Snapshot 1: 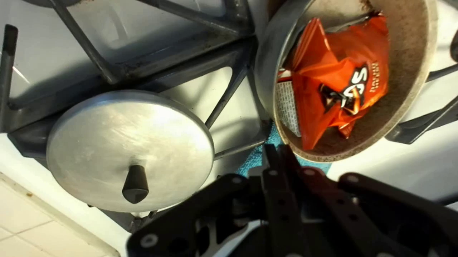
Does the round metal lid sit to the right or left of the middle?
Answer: left
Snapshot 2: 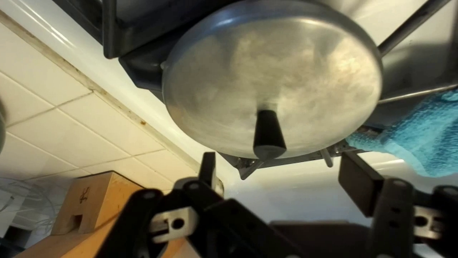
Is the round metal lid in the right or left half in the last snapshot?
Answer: right
